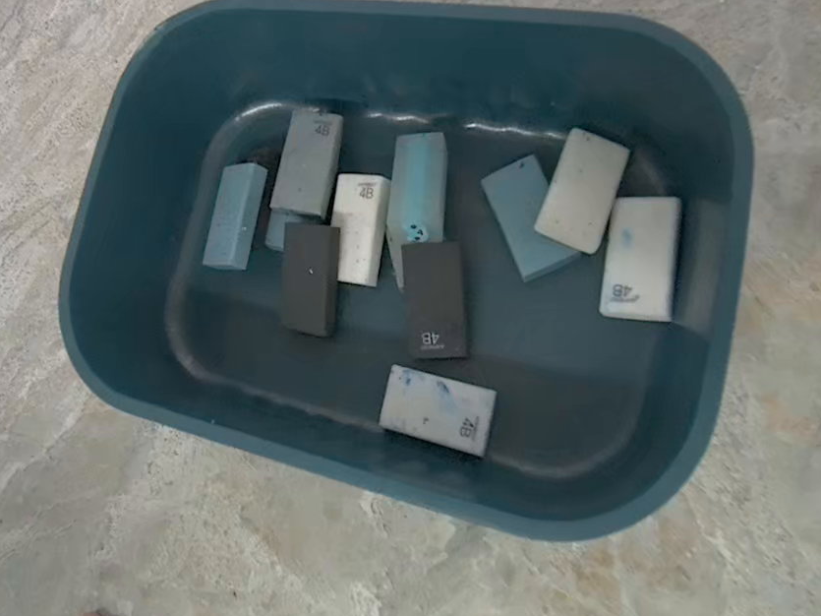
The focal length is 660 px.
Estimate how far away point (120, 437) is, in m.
0.323
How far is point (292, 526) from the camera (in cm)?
28.8
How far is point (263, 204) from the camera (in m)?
0.309
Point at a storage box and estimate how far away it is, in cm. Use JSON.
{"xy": [120, 264], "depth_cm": 29.4}
